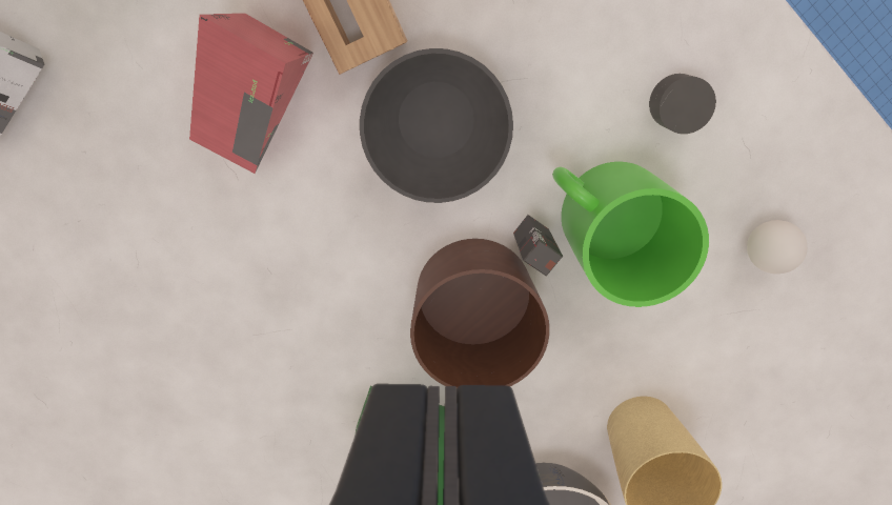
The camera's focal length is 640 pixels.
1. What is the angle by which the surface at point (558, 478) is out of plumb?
12°
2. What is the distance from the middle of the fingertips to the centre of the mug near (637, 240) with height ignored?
15.3 centimeters
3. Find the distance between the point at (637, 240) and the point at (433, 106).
18.4 centimeters
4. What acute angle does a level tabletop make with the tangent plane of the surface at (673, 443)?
86°
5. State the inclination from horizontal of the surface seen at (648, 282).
90°
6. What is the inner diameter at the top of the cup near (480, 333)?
9.0 centimeters
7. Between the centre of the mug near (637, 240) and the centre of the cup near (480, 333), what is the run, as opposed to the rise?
12.2 centimeters
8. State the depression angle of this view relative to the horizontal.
69°
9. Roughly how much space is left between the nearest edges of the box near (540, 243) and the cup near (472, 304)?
1.0 centimeters
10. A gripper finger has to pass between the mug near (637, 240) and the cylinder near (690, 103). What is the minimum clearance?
3.1 centimeters
